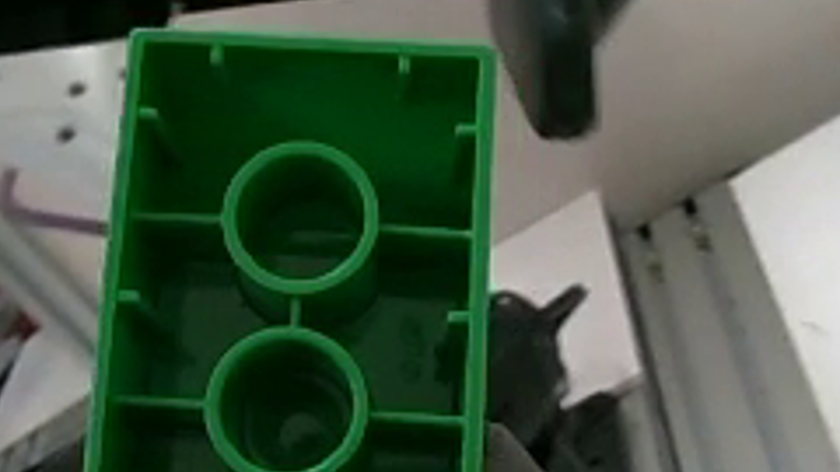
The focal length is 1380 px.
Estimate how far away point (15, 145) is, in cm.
54.9
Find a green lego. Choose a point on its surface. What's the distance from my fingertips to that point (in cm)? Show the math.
Where the fingertips would meet: at (298, 450), depth ≈ 14.9 cm
Green lego: at (288, 414), depth ≈ 12.1 cm
Forward = object depth − fingertip depth = 12.1 − 14.9 = -2.8 cm
Right of the fingertips ≈ 0.0 cm
Down from the fingertips ≈ -0.7 cm
Straight-line distance = √(forward² + right² + down²) = √((-2.8)² + 0.0² + (-0.7)²) = 2.9 cm
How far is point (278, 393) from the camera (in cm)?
12.1
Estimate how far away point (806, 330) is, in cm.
61.7
